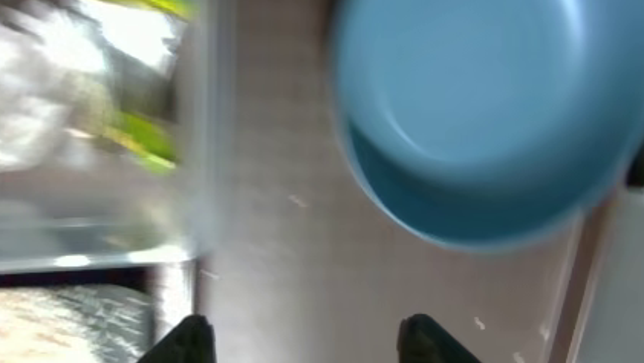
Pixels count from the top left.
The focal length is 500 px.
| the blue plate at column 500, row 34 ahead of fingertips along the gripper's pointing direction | 24.4 centimetres |
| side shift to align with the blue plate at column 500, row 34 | 12.5 centimetres right |
